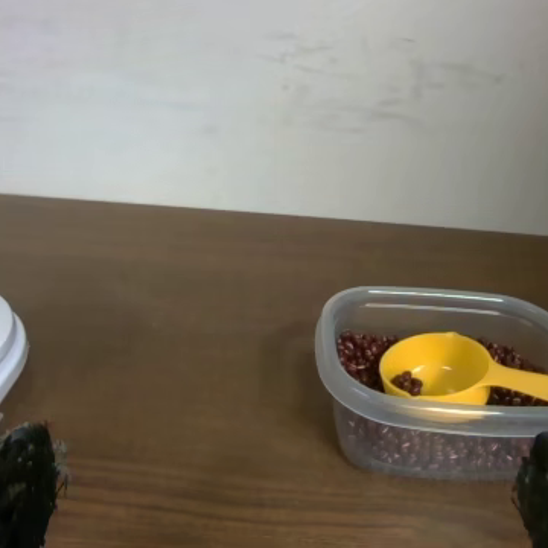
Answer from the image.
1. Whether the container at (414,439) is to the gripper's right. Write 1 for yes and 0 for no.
1
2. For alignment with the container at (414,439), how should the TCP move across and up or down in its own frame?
6.4 cm right; 11.9 cm down
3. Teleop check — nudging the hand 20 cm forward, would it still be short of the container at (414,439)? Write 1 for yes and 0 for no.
0
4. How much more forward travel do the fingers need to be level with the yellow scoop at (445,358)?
19.2 cm
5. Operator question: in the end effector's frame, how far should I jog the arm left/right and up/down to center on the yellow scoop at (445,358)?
9.5 cm right; 10.9 cm down
